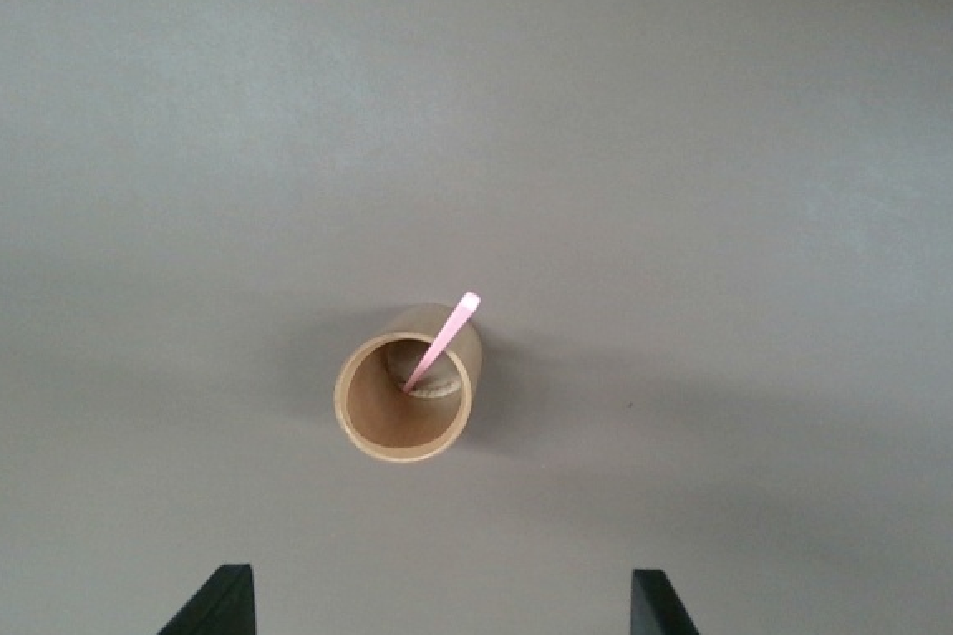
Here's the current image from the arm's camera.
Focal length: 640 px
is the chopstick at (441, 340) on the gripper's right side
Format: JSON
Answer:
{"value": false}
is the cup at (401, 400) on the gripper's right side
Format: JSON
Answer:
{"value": false}
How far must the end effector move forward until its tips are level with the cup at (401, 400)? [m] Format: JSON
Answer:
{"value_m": 0.310}
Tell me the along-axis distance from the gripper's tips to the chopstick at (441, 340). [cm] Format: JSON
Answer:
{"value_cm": 20.4}
